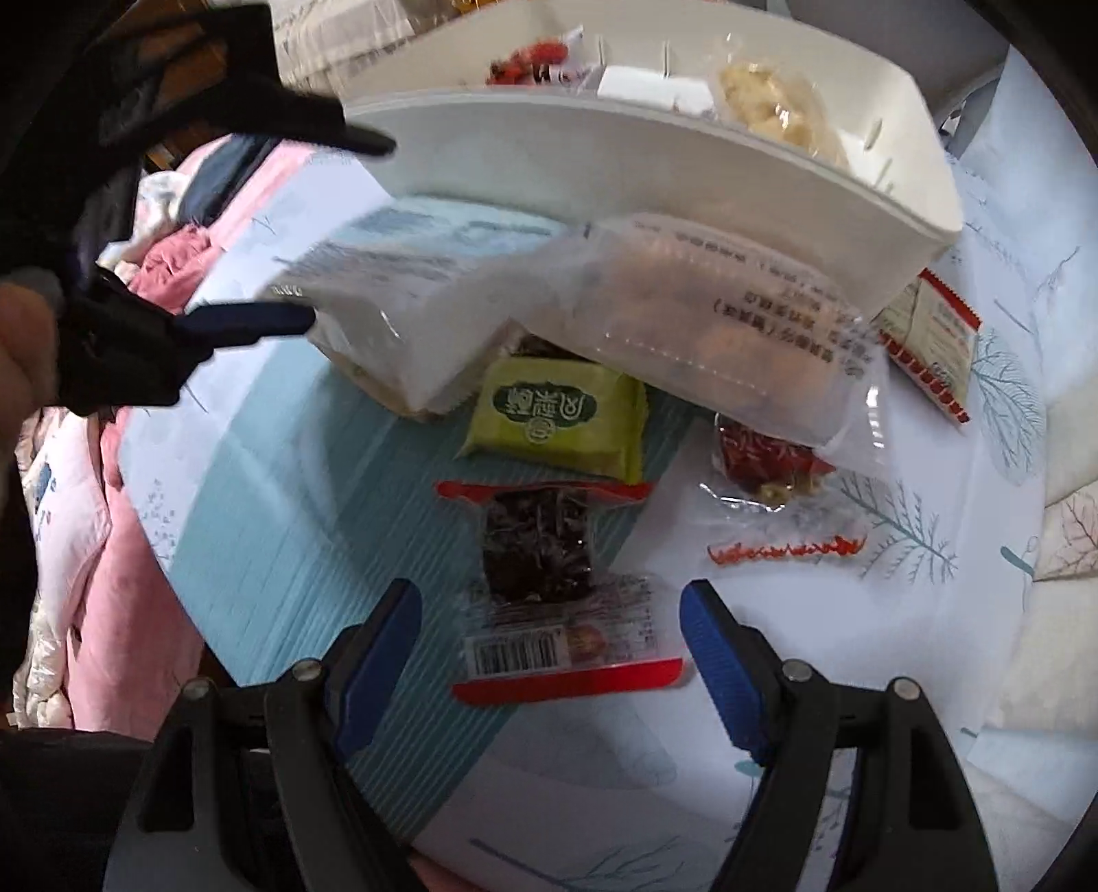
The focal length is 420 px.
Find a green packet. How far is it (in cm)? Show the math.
Position in the image: (558, 419)
Endpoints: (477, 399), (644, 430)
Size in the image = √((644 - 477)² + (430 - 399)²) = 170 px
Physical size ≈ 6.3 cm
Distance from the camera = focal length × physical size / size in the image = 420 × 6.3 / 170 = 15.6 cm
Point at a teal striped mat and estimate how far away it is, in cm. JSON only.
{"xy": [309, 536], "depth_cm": 17.6}
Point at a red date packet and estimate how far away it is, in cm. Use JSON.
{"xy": [761, 460], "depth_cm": 12.7}
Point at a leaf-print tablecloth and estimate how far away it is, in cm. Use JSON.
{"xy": [891, 652], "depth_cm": 12.0}
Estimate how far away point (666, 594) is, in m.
0.145
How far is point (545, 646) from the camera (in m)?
0.148
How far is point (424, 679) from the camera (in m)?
0.152
